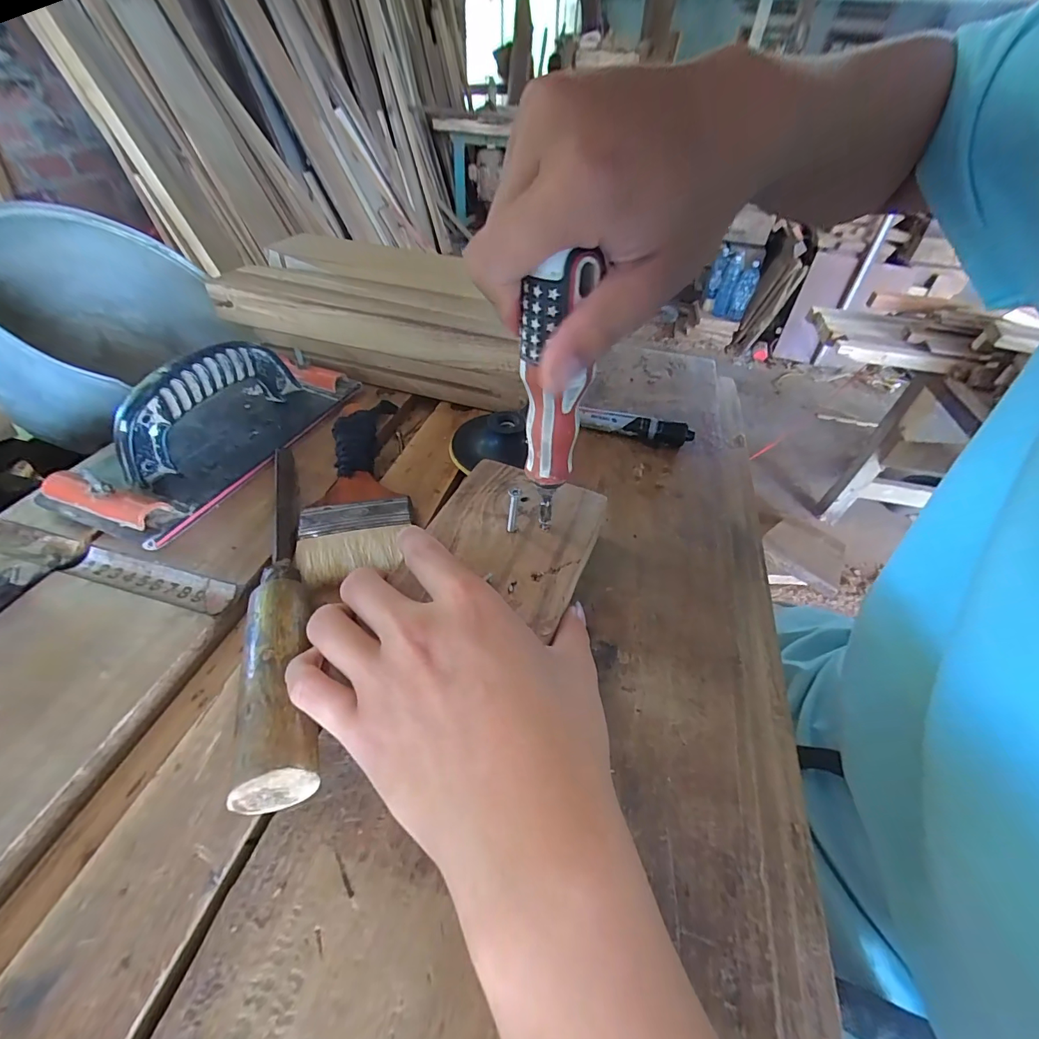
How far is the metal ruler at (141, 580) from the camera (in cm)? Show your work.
Opposite edges: (81, 560), (230, 603)
Actual size across the line of sight: about 9.6 cm
Apparent size = sqrt((230 - 81)^2 + (603 - 560)^2) = 155 px
Focal length: about 440 px
Distance from the camera = focal length * actual size / apparent size = 440 * 9.6 / 155 = 27.3 cm
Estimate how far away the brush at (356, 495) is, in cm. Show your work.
Opposite edges: (339, 417), (339, 585)
Actual size across the line of sight: about 12.5 cm
Apparent size = 585 - 417 = 168 px
Distance from the camera = focal length * actual size / apparent size = 440 * 12.5 / 168 = 32.7 cm
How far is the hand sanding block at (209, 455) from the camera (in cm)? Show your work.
Opposite edges: (37, 498), (351, 390)
Actual size across the line of sight: about 25.0 cm
Apparent size = sqrt((351 - 37)^2 + (498 - 390)^2) = 332 px
Distance from the camera = focal length * actual size / apparent size = 440 * 25.0 / 332 = 33.1 cm
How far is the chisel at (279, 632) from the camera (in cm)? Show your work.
Opposite edges: (288, 448), (249, 815)
Actual size across the line of sight: about 20.5 cm
Apparent size = sqrt((288 - 249)^2 + (815 - 448)^2) = 369 px
Distance from the camera = focal length * actual size / apparent size = 440 * 20.5 / 369 = 24.4 cm
